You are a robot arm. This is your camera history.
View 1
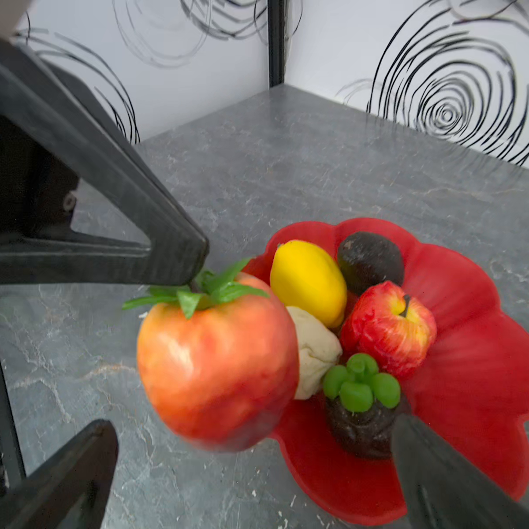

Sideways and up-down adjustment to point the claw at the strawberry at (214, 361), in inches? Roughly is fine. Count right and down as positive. (0, -1)
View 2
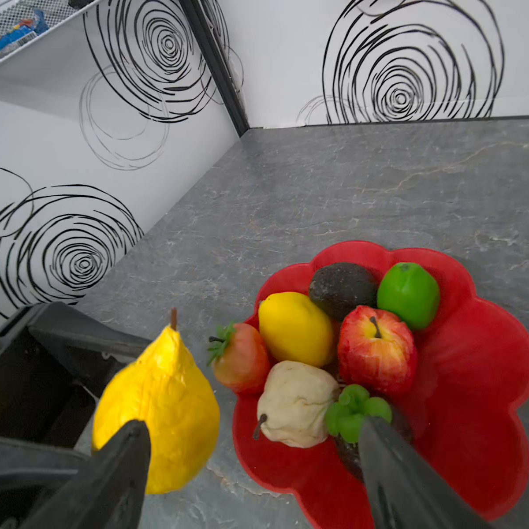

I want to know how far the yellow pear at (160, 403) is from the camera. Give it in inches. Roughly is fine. 5
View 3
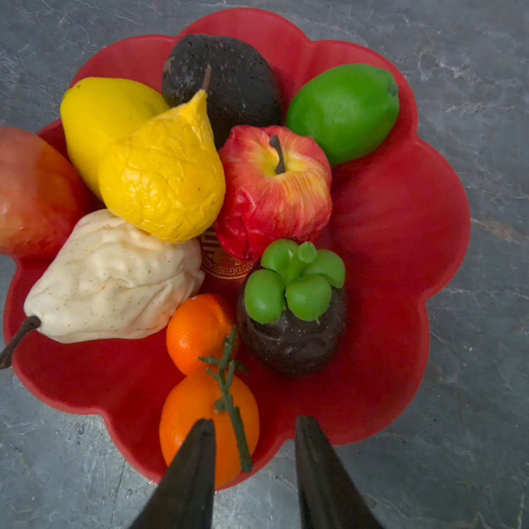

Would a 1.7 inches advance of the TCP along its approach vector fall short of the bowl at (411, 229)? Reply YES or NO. YES.
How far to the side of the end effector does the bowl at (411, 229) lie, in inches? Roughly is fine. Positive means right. 4
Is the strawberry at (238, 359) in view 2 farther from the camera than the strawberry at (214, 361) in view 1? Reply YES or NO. YES.
